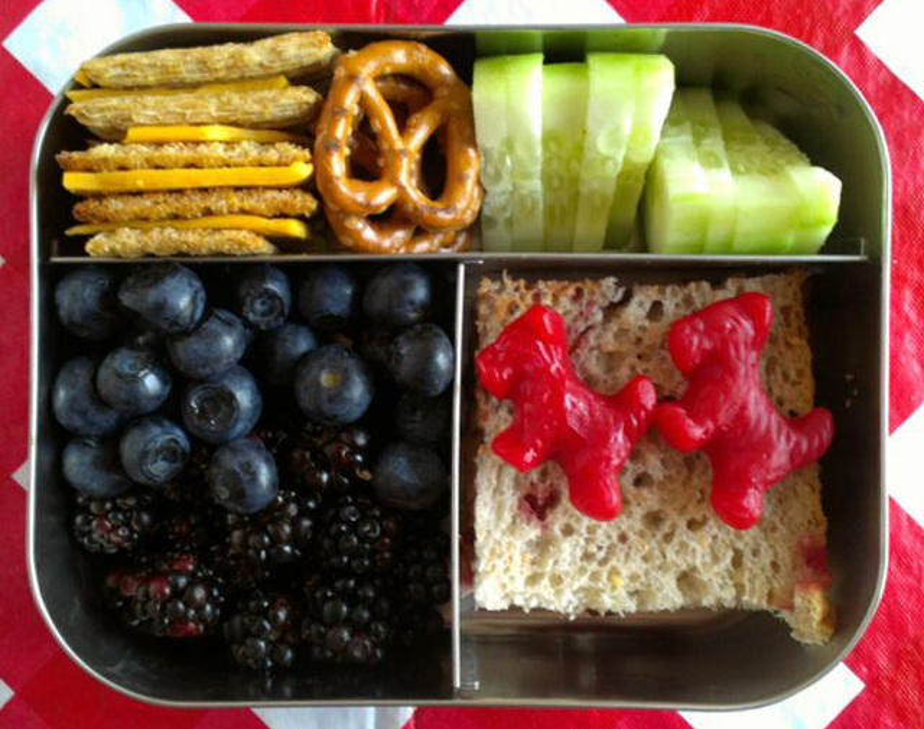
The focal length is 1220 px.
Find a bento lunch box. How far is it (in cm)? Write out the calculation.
Pixel: (536, 637)
Opposite edges: (33, 591), (888, 290)
Size in pixels = √((888 - 33)² + (591 - 290)²) = 906 px
True size ≈ 17.4 cm
Depth = focal length × true size / size in pixels = 1220 × 17.4 / 906 = 23.4 cm
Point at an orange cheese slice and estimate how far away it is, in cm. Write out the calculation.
Pixel: (185, 179)
Opposite edges: (64, 185), (309, 173)
Size in pixels = √((309 - 64)² + (185 - 173)²) = 245 px
True size ≈ 4.4 cm
Depth = focal length × true size / size in pixels = 1220 × 4.4 / 245 = 21.9 cm
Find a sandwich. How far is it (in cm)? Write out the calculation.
Pixel: (650, 479)
Opposite edges: (534, 283), (803, 641)
Size in pixels = √((803 - 534)² + (641 - 283)²) = 448 px
True size ≈ 8.6 cm
Depth = focal length × true size / size in pixels = 1220 × 8.6 / 448 = 23.4 cm
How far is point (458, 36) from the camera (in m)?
0.232
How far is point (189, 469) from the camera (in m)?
0.232
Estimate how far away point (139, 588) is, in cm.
22.6
